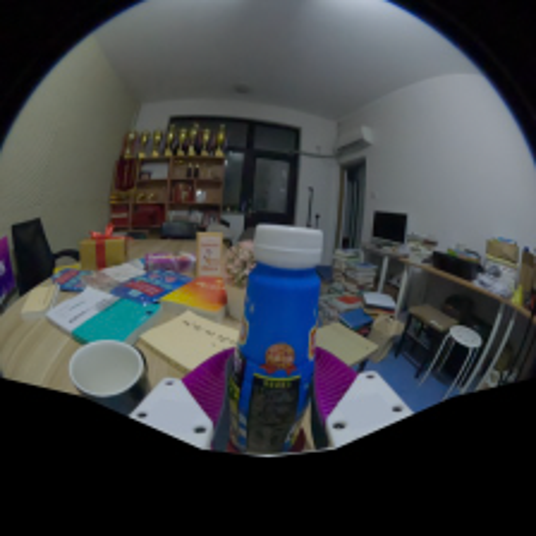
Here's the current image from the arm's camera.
the depth at the white cap at column 288, row 245? Answer: Around 94 millimetres
Can you estimate how wide the white cap at column 288, row 245 actually is? Answer: Around 19 millimetres
Measure longest side of the white cap at column 288, row 245. Answer: Around 32 millimetres
what's the real distance the white bowl at column 106, row 369 to the white cap at column 288, row 245 Answer: Around 196 millimetres
Let me know the depth of the white bowl at column 106, row 369. Answer: Around 129 millimetres
